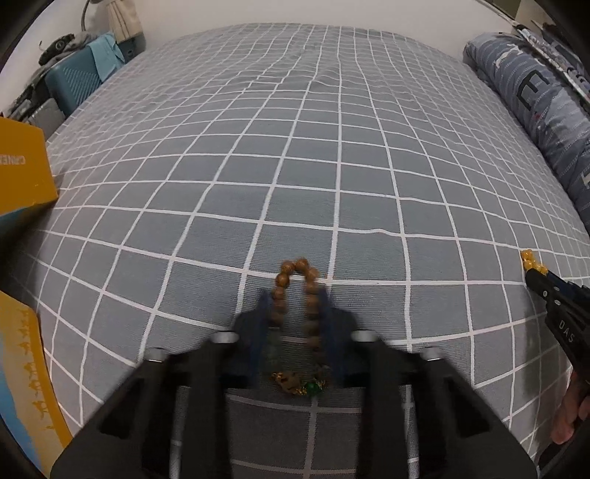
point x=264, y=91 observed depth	28.7 centimeters
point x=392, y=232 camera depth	14.6 centimeters
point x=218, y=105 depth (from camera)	26.2 centimeters
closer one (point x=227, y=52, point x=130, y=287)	point x=130, y=287
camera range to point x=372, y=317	11.4 centimeters
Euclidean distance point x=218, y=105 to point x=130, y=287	26.2 centimeters
